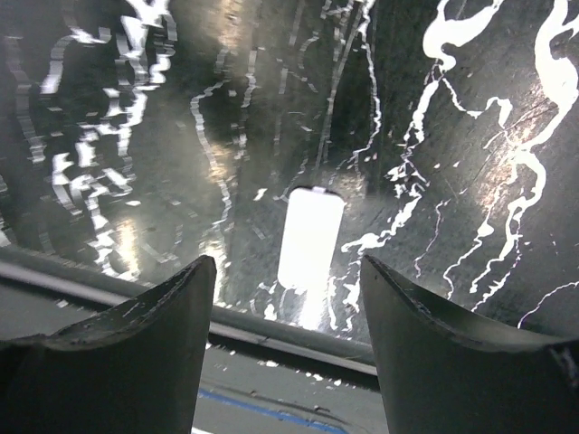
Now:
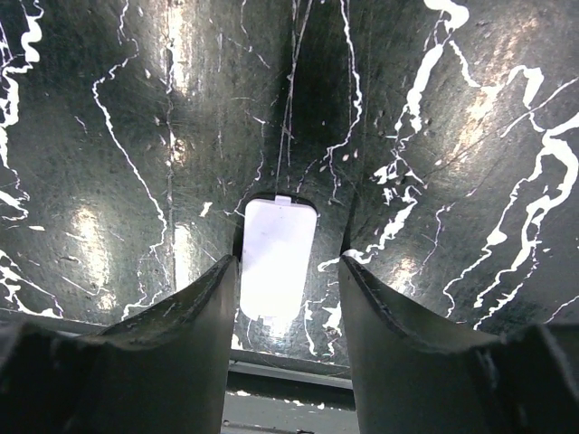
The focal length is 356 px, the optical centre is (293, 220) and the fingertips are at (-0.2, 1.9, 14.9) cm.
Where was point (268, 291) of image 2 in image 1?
[301, 264]
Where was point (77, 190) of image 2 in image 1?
[168, 175]
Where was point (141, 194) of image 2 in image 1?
[214, 180]
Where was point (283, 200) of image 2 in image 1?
[319, 190]
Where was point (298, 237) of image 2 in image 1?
[327, 221]
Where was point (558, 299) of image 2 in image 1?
[541, 289]
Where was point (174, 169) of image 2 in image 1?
[241, 162]
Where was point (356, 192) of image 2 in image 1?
[374, 186]
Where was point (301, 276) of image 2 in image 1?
[328, 254]
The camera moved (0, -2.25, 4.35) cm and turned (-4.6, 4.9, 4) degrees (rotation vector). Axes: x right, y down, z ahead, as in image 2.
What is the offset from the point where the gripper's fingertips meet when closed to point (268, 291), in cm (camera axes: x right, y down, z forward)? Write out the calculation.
Match in image 1: (301, 264)
Lens distortion: small
Corrected for the turn = (301, 264) rotated by (4.6, -4.9, -4) degrees = (273, 236)
Parallax in y = 236 - 291 = -55 px
Pixels from centre = 236 - 220 = 16 px
Depth = (focal length × move down - pixels from centre × move ahead) / parallax = (356 × (-2.25) - 16 × 4.35) / (-55) = (-801 - 69.6) / (-55) = -870.6 / (-55) = 15.8 cm
Right of the camera = (x - centre x) × depth / focal length = (268 - 293) × 15.8 / 356 = -1.1 cm
Down from the camera = (y - centre y) × depth / focal length = (291 - 220) × 15.8 / 356 = 3.2 cm
Offset = (right, down, depth) - fingertips = (-1.1, 3.2, 15.8) - (-0.2, 1.9, 14.9) = (-0.9, 1.3, 0.9) cm
Between the fingers? maybe
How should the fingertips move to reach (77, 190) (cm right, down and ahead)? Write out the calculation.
Match in image 1: (168, 175)
Lens distortion: small
Corrected for the turn = (168, 175) rotated by (4.6, -4.9, -4) degrees = (127, 154)
Parallax in x = 127 - 77 = 50 px
Pixels from centre = 127 - 293 = -166 px
Depth = (focal length × move right - pixels from centre × move ahead) / parallax = (356 × 0 - (-166) × 4.35) / 50 = (0 - (-722.1)) / 50 = 722.1 / 50 = 14.4 cm
Right of the camera = (x - centre x) × depth / focal length = (77 - 293) × 14.4 / 356 = -8.7 cm
Down from the camera = (y - centre y) × depth / focal length = (190 - 220) × 14.4 / 356 = -1.2 cm
Offset = (right, down, depth) - fingertips = (-8.7, -1.2, 14.4) - (-0.2, 1.9, 14.9) = (-8.5, -3.1, -0.5) cm
Between the fingers? no
